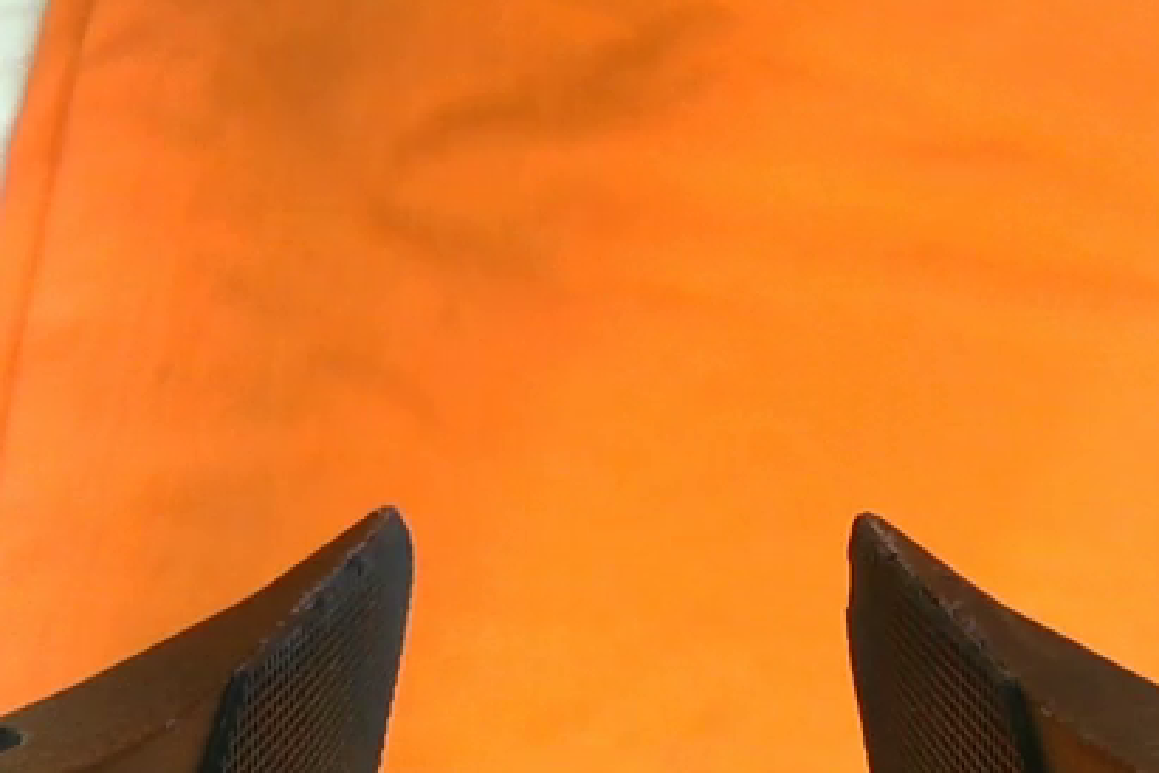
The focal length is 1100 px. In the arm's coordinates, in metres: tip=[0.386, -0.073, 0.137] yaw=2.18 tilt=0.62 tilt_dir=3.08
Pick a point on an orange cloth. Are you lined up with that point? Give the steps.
Orange cloth: at (635, 145)
Going straight down, the gripper lands at: (409, 291)
Offset right in the picture ≈ 0.056 m
Offset up in the picture ≈ 0.030 m
Picture right, in the arm's axes = (cos(yaw), sin(yaw)) = (cos(2.18), sin(2.18)) = (-0.572, 0.820)
Picture up, in the arm's axes = (-sin(yaw), cos(yaw)) = (-0.820, -0.572)
Move = offset right × picture right + offset up × picture up = 0.056 × (-0.572, 0.820) + 0.030 × (-0.820, -0.572) = (-0.057, 0.029) m
New position = tip + move = (0.386, -0.073) + (-0.057, 0.029) = (0.329, -0.044) m
Distance to move = √((-0.057)² + 0.029²) = 0.064 m
Lined up (within 0.02 m)? 0.064 ≥ 0.02, so no
